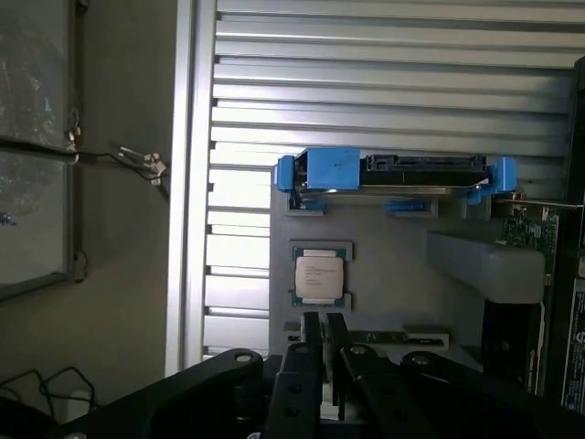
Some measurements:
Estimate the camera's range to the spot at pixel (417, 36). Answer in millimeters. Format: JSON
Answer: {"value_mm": 329}
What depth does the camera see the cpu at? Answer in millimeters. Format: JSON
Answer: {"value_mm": 322}
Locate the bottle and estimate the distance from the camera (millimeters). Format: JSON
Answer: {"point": null, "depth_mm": null}
